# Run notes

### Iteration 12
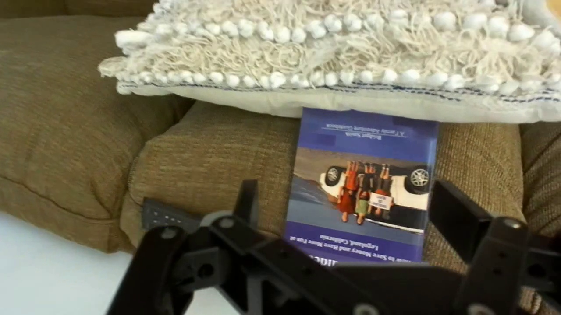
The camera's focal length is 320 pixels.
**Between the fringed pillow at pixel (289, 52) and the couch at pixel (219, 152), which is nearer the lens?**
fringed pillow

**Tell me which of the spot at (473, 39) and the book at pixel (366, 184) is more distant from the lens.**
book at pixel (366, 184)


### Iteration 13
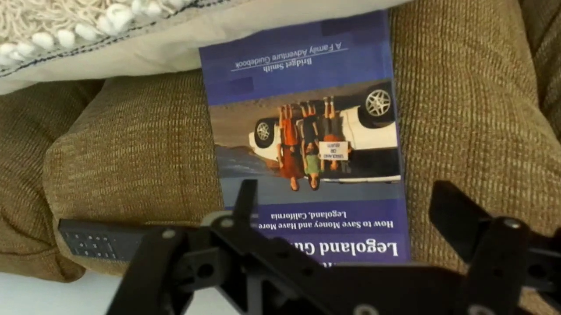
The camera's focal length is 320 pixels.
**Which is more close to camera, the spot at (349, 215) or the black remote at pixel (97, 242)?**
spot at (349, 215)

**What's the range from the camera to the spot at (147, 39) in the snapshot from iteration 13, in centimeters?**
23.0


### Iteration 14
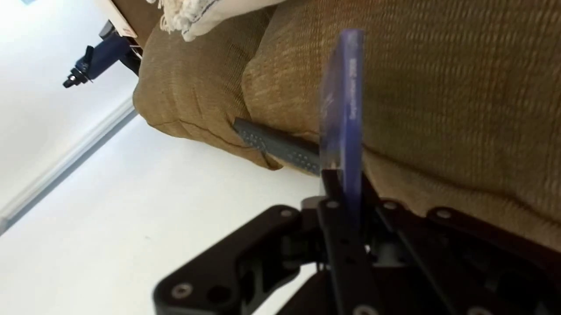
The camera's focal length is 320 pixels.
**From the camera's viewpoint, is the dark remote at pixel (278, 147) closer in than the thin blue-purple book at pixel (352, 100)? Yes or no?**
No

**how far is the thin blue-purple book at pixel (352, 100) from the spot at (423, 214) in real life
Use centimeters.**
21.7

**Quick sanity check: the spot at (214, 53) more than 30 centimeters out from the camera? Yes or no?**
Yes


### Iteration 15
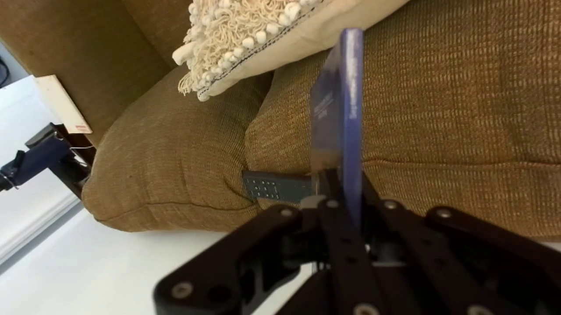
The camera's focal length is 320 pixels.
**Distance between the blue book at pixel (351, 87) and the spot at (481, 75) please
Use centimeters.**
24.1

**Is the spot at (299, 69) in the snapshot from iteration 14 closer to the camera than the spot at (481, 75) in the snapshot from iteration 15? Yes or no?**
No


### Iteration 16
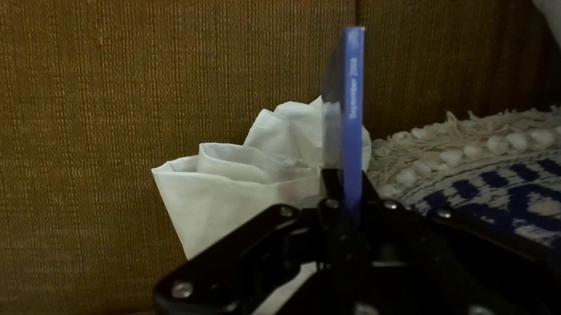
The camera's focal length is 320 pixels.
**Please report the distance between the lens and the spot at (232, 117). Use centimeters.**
33.4

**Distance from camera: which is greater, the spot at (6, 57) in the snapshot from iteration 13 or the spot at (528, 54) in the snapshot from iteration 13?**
spot at (528, 54) in the snapshot from iteration 13

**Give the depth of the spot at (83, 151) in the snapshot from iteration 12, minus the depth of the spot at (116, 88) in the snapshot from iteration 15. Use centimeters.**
-50.4

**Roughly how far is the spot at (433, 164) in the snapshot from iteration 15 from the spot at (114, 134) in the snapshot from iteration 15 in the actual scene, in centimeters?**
85.4

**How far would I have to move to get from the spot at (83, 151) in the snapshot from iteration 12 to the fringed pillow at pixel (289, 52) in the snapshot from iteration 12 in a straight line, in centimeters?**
35.8

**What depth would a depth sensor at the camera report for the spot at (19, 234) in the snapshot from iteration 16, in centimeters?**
35.1

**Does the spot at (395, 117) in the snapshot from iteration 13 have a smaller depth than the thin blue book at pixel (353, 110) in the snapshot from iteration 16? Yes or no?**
No

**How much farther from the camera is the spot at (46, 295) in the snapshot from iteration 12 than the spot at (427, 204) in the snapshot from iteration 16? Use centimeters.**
30.8

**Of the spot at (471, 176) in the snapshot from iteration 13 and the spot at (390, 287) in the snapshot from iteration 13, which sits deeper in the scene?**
spot at (471, 176) in the snapshot from iteration 13

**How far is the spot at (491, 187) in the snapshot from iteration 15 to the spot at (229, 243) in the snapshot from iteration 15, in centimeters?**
31.6

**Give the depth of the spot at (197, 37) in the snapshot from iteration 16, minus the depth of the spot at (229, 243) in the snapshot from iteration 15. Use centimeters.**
22.1

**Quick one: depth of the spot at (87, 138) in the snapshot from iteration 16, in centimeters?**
33.5

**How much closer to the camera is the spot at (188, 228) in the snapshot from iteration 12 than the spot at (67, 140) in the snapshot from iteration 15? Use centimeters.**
88.3

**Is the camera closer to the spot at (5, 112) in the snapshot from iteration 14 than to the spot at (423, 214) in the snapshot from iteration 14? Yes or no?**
No

